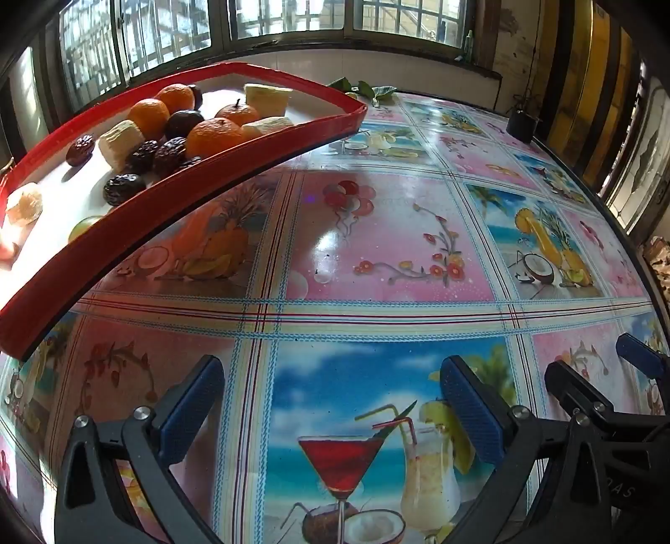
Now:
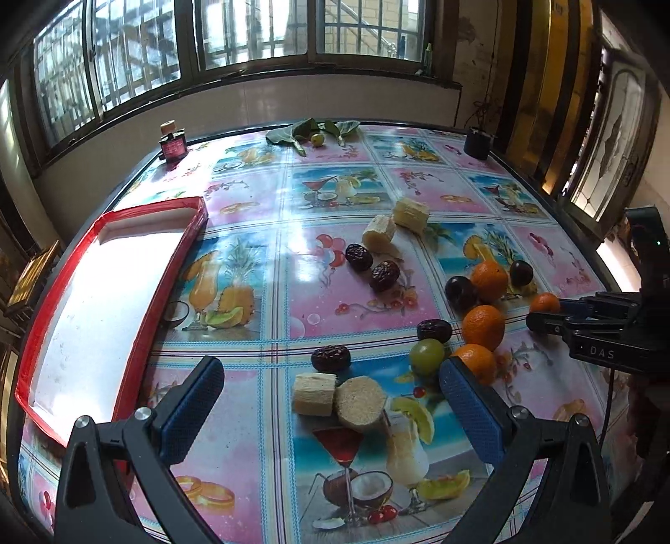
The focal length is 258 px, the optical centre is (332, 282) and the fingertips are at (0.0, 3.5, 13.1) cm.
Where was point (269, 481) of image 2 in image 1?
[227, 501]
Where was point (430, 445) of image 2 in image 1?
[466, 476]
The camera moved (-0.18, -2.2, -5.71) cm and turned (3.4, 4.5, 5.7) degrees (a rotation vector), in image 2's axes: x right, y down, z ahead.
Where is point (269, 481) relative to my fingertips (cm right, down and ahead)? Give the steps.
In image 1: (227, 501)
Lens distortion: too large to triangulate
Depth: about 12.1 cm
Right of the camera: about -3.8 cm
Down from the camera: about 12.2 cm
From the fingertips = (right, down, depth) - fingertips = (-3.8, 12.2, 12.1) - (0.0, 3.5, 13.1) = (-3.8, 8.7, -1.0) cm
Would closing now pinch that exact spot? no
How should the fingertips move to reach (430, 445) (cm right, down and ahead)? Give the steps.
In image 1: (466, 476)
Lens distortion: too large to triangulate
Depth: about 13.6 cm
Right of the camera: about 6.4 cm
Down from the camera: about 10.7 cm
From the fingertips = (right, down, depth) - fingertips = (6.4, 10.7, 13.6) - (0.0, 3.5, 13.1) = (6.4, 7.2, 0.5) cm
Would closing now pinch that exact spot? no
